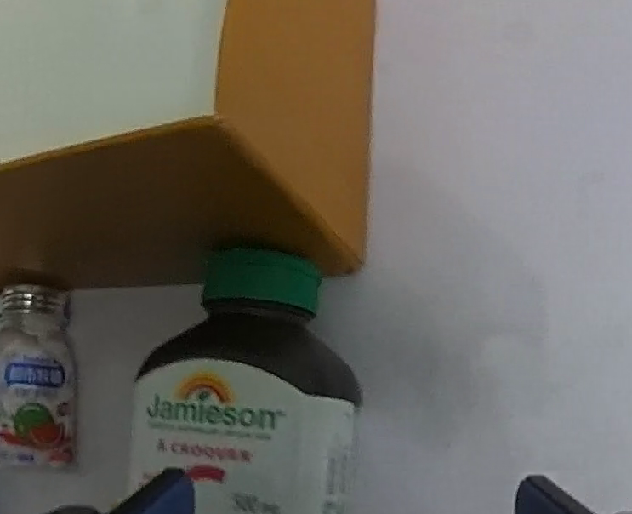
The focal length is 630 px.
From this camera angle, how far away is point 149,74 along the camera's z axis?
1.167ft

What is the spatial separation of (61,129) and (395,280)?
23.7 cm

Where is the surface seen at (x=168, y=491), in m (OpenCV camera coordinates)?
(-0.029, 0.045, 0.114)

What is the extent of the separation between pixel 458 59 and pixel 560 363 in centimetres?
14.5

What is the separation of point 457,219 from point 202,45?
0.19 meters

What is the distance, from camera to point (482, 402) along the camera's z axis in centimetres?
23.2

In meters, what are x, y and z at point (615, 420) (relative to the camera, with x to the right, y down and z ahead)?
(0.114, 0.060, 0.215)

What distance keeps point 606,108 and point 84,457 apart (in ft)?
0.95

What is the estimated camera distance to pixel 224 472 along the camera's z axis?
0.567 feet

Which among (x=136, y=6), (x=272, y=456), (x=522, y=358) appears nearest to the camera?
(x=272, y=456)

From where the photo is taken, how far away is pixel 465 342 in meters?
0.24

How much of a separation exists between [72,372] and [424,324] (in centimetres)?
16.6

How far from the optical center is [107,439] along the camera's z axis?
0.910 feet

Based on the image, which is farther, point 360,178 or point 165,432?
point 360,178

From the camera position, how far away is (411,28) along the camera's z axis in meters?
0.29

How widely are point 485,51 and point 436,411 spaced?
164 mm

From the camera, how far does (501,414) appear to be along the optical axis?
229mm

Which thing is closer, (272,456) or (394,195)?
(272,456)

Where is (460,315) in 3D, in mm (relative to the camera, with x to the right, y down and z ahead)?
(57, 23, 246)

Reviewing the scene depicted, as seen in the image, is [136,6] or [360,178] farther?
[136,6]

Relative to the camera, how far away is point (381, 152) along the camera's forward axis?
0.27 m

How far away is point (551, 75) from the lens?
263 mm

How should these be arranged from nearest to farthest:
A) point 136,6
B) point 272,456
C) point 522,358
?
point 272,456 < point 522,358 < point 136,6
